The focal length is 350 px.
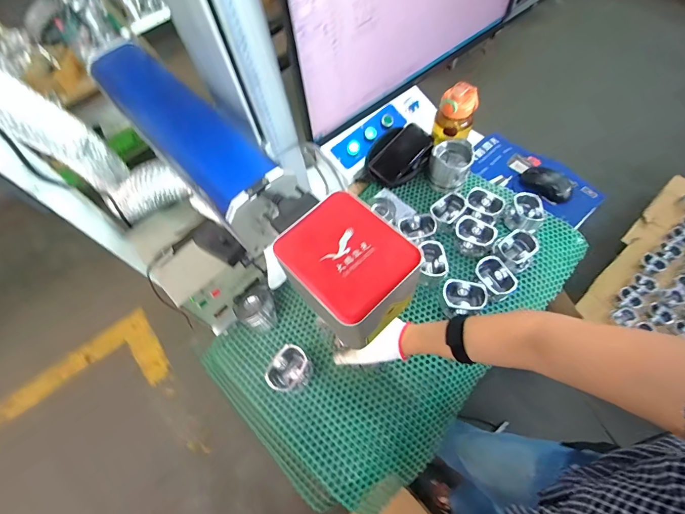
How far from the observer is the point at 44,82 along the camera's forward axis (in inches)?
57.64

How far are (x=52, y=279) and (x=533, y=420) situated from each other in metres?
2.108

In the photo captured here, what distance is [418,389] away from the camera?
604 millimetres

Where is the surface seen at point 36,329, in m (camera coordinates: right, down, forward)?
(-1.307, 0.308, 1.498)

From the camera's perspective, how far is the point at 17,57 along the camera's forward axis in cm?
144.6

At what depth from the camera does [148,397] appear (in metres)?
1.357

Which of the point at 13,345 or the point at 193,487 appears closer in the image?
the point at 193,487

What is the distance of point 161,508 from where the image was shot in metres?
1.188

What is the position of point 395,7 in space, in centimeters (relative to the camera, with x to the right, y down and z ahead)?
(8.5, -39.6, 55.7)

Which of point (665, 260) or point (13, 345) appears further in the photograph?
point (13, 345)

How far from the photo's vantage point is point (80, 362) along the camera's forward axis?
1426 millimetres

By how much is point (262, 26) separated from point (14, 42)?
1758 millimetres

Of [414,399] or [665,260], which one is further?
[665,260]

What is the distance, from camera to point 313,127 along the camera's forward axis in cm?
56.5

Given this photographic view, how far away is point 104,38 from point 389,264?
1812mm

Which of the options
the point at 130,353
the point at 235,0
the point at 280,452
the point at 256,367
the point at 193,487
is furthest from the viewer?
the point at 130,353

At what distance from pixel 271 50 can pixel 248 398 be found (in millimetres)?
551

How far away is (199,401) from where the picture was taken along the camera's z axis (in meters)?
1.331

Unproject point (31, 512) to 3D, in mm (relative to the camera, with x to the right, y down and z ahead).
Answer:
(-1076, 884, 1211)

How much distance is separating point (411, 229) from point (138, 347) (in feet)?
4.134

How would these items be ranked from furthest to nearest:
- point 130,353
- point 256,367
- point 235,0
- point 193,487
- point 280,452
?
point 130,353 → point 193,487 → point 256,367 → point 280,452 → point 235,0

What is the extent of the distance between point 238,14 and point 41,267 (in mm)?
1772

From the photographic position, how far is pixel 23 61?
1442mm
